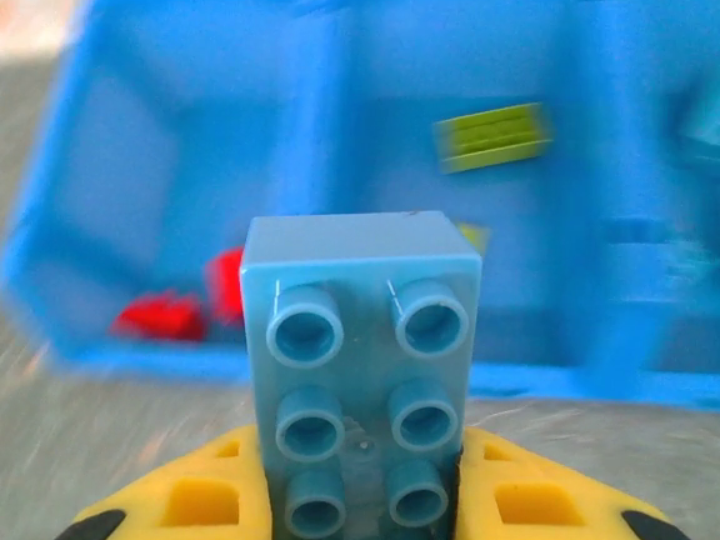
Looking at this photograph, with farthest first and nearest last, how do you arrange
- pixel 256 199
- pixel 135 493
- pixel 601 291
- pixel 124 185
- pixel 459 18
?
pixel 256 199 > pixel 124 185 > pixel 459 18 > pixel 601 291 > pixel 135 493

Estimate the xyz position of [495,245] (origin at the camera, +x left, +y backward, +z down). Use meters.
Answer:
(-0.091, -0.327, -0.016)

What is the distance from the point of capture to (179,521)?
67 mm

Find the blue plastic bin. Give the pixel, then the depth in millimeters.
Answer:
(154, 115), 358 millimeters

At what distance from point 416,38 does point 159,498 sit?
0.320m

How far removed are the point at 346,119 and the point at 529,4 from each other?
0.131 m

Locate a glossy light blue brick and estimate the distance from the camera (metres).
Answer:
(363,390), 0.076 metres

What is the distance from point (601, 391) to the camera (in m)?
0.238

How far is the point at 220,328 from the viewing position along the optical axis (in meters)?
0.334

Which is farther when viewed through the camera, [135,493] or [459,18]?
[459,18]

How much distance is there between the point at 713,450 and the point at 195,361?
299mm

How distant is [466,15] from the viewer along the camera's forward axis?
11.85 inches

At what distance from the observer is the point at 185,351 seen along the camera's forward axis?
0.912ft

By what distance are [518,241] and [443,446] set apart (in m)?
0.268

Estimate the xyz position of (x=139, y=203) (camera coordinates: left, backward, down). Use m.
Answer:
(0.153, -0.342, -0.047)

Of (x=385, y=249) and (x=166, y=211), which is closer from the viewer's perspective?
(x=385, y=249)

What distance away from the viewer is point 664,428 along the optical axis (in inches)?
11.04

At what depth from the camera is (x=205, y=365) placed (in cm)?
27.3

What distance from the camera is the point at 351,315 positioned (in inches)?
2.79
